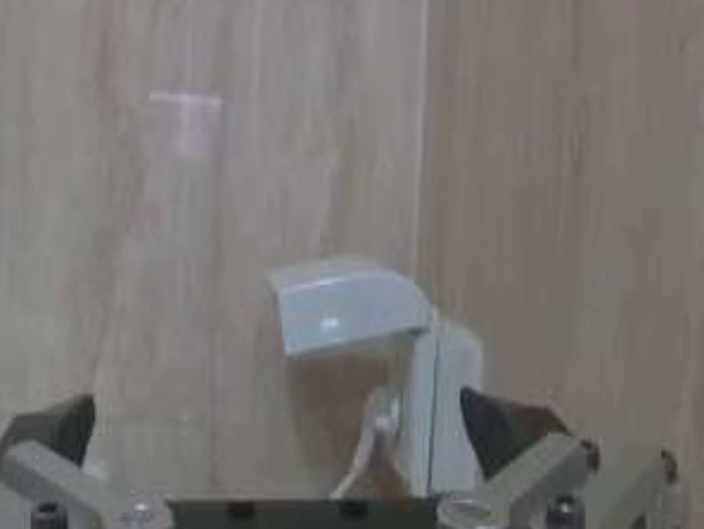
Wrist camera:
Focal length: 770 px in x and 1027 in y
how far away is the surface at (693, 13) from the camera in this shot
about 35.9 centimetres
If I'm looking through this camera, how far away is the surface at (285, 91)?
about 60.4 centimetres
Range to the surface at (224, 333)?
about 58.3 centimetres
If I'm looking through this camera, how far away is the surface at (482, 349)?
about 50.5 centimetres
How far from the camera would you say the surface at (408, 440) is?
about 56.5 centimetres
What distance is the surface at (162, 200) from the camera at?
about 57.8 centimetres
Is the surface at (558, 138) less than 80 centimetres out from the lens?
yep
